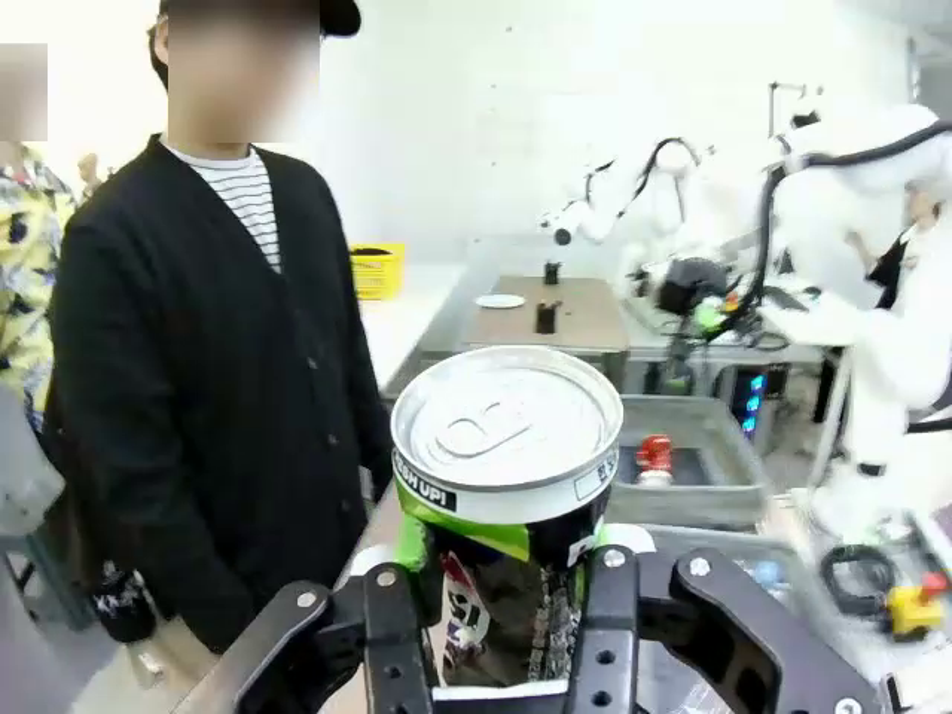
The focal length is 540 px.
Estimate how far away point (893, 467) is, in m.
0.71
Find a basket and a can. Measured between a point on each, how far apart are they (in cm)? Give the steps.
Basket: at (378, 261), depth ≈ 211.5 cm
Can: at (507, 432), depth ≈ 11.1 cm
Gap in the image plane ≈ 58.7 cm
Depth gap = 211.5 − 11.1 = 200.4 cm
Distance = √(gap in the image plane² + depth gap²) = √(58.7² + 200.4²) = 208.8 cm
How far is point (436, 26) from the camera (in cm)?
292.7
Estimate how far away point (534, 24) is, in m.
2.85
